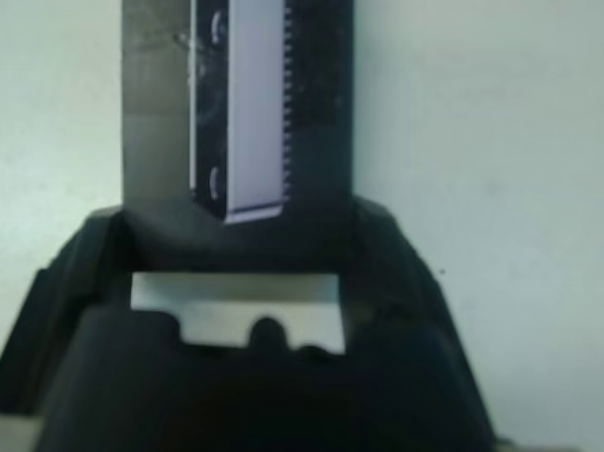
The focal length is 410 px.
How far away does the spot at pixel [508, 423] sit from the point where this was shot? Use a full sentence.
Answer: From the look of it, the spot at pixel [508, 423] is 122 millimetres from the camera.
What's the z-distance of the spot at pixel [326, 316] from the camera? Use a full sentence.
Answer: In camera coordinates, the spot at pixel [326, 316] has a depth of 118 millimetres.
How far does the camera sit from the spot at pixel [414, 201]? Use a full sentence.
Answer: The scene depth at the spot at pixel [414, 201] is 132 millimetres.
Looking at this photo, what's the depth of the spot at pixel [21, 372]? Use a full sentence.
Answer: The range from the camera to the spot at pixel [21, 372] is 56 millimetres.
